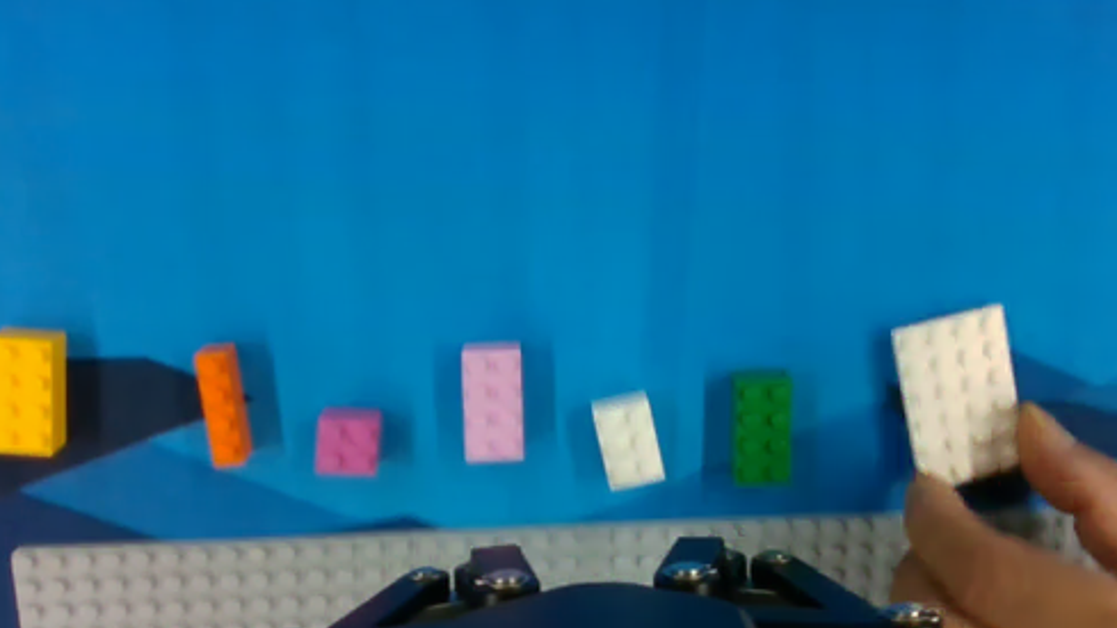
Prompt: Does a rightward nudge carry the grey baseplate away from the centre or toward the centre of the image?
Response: toward the centre

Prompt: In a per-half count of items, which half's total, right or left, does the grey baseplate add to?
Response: left

